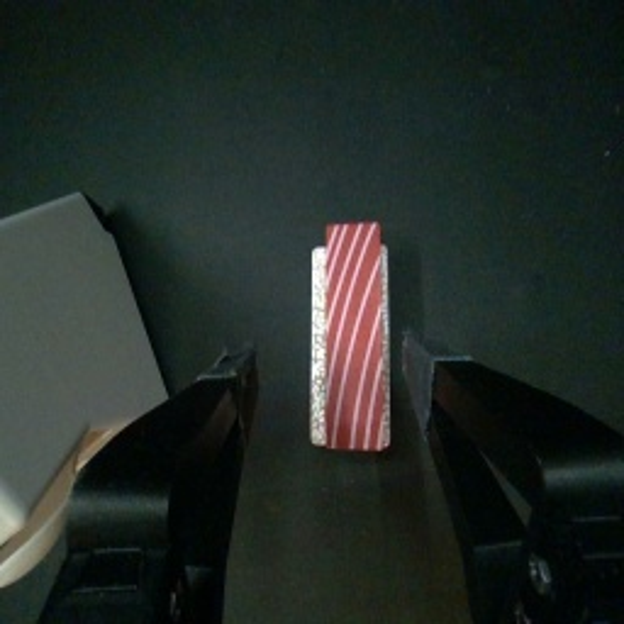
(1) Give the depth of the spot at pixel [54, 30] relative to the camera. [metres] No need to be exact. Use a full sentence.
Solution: From the lens, the spot at pixel [54, 30] is about 0.25m away.
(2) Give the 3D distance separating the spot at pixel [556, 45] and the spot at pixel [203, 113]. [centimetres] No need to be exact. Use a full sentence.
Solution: A straight line from the spot at pixel [556, 45] to the spot at pixel [203, 113] would be 18cm long.
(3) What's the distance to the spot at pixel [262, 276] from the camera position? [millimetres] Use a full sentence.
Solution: The distance between the lens and the spot at pixel [262, 276] is 199mm.
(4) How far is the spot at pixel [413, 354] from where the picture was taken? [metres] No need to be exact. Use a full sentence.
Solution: In this image, the depth of the spot at pixel [413, 354] is roughly 0.13m.
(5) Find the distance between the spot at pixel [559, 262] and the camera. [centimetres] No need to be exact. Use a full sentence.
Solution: The distance from the camera to the spot at pixel [559, 262] is 17cm.
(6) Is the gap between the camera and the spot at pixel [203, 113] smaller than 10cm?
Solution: No.
